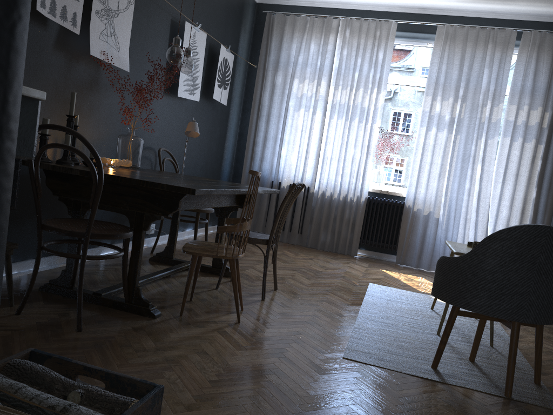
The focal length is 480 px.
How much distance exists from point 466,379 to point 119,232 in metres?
1.86

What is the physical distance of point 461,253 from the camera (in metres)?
2.93

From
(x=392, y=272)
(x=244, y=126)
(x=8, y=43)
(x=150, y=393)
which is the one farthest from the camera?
(x=244, y=126)

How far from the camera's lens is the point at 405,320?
3241 mm

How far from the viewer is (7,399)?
969 millimetres

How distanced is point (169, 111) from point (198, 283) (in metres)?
1.83

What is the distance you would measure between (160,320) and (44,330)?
0.57 meters

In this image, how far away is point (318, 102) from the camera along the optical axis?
5.83 m

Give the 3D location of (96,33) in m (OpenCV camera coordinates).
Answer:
(-1.18, -1.19, 3.13)

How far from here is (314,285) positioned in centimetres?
390

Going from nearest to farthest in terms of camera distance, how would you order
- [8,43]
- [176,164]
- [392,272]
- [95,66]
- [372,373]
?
[8,43] < [372,373] < [95,66] < [176,164] < [392,272]

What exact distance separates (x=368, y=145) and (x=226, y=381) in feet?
13.8

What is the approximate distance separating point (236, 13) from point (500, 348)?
177 inches

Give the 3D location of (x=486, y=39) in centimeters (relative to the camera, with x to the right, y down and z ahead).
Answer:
(231, -193, 527)

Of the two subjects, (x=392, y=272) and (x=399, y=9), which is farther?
(x=399, y=9)

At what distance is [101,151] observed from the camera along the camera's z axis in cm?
356

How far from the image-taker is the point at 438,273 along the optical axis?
7.95 feet

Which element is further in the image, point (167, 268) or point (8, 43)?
point (167, 268)

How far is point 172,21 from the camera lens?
4.20m

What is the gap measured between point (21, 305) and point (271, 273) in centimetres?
217

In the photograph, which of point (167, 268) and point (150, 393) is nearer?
point (150, 393)

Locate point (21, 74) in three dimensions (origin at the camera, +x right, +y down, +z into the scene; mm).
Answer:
(-255, -140, 480)

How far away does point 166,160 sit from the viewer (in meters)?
4.52
